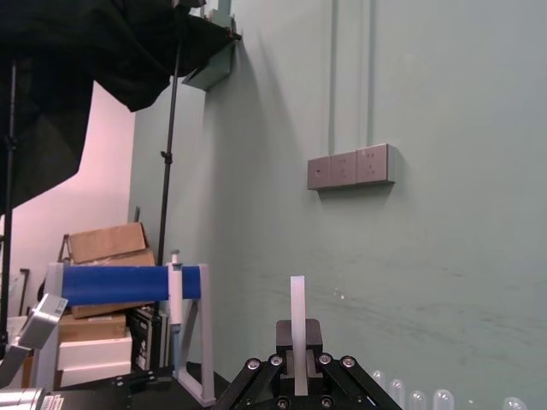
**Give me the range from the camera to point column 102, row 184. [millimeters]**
2485 mm

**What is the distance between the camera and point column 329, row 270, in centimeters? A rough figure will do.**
93 cm

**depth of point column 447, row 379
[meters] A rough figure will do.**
0.66 m

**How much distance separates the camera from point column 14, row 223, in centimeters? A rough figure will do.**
219 cm

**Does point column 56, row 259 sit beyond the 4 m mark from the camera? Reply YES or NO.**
NO

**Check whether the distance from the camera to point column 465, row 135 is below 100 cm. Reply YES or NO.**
YES

